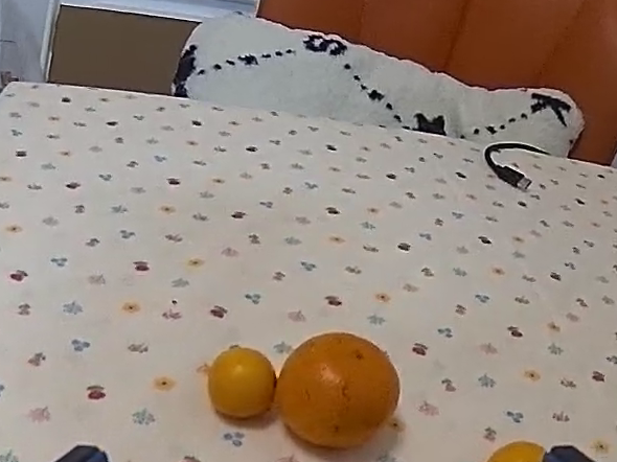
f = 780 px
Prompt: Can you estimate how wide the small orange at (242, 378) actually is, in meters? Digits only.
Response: 0.024

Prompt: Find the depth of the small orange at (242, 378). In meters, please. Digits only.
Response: 0.272

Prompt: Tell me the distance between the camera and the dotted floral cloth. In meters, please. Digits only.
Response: 0.317

